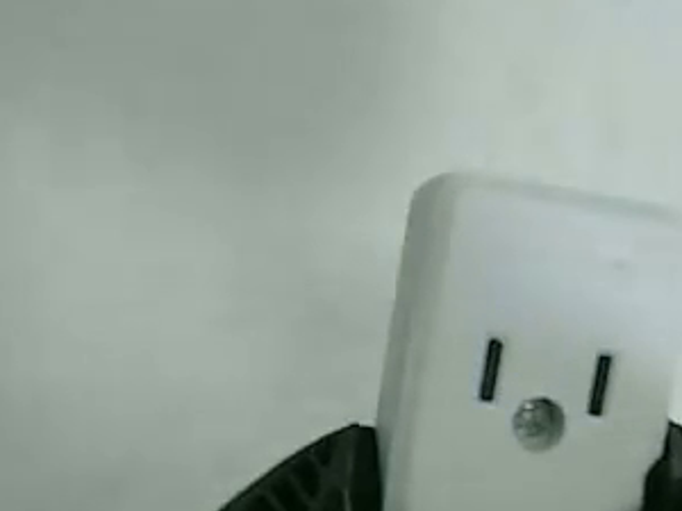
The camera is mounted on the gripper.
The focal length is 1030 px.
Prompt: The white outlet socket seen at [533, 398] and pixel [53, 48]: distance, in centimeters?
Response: 11.3

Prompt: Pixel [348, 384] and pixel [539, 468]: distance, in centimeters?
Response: 8.5

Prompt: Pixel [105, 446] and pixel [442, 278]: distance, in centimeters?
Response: 11.8

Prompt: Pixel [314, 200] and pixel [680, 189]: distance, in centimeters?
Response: 6.5

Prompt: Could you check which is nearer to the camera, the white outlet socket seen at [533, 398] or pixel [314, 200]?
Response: white outlet socket seen at [533, 398]

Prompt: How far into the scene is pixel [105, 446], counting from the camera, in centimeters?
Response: 21.3

